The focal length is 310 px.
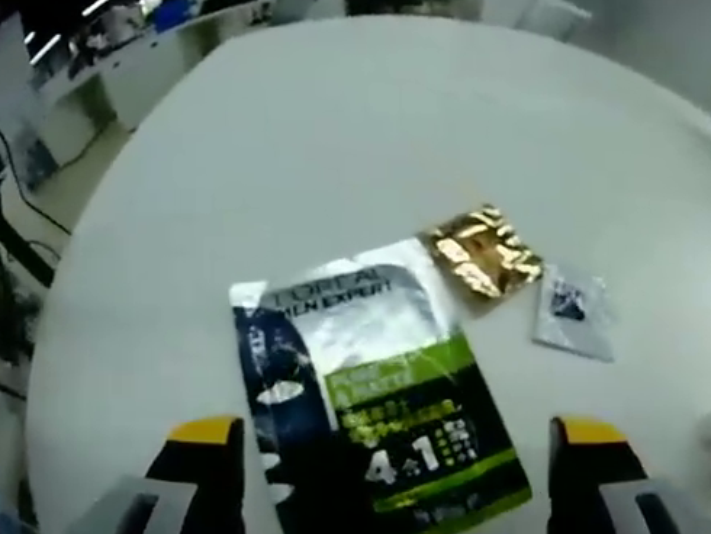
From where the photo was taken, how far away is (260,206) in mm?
217

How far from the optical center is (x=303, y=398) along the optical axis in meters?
0.138

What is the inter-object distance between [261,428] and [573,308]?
0.617 feet

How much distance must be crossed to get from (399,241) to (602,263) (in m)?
0.149

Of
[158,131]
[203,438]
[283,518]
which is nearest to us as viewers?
[203,438]

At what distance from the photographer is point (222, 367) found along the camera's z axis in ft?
0.502

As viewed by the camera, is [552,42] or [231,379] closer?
[231,379]

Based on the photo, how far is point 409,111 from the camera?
0.921ft

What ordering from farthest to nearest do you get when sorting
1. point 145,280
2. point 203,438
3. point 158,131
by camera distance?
1. point 158,131
2. point 145,280
3. point 203,438

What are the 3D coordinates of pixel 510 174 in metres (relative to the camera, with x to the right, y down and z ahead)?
(0.123, -0.077, 0.221)

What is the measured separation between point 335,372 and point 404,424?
1.62 inches

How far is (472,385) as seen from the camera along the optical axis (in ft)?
0.445

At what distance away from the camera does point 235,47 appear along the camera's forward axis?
0.537 metres

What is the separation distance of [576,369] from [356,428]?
12.5 cm

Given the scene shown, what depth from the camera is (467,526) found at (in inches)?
3.85

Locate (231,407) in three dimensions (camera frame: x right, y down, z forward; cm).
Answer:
(-6.7, 7.1, 14.1)

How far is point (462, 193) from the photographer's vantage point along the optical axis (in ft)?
0.688

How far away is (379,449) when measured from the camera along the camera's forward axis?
123mm

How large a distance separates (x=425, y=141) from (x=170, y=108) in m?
0.396

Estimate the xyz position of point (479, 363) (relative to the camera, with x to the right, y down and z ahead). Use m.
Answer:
(0.063, 0.049, 0.143)

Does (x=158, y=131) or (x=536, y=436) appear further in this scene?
(x=158, y=131)

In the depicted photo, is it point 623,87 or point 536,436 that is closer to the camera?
point 536,436
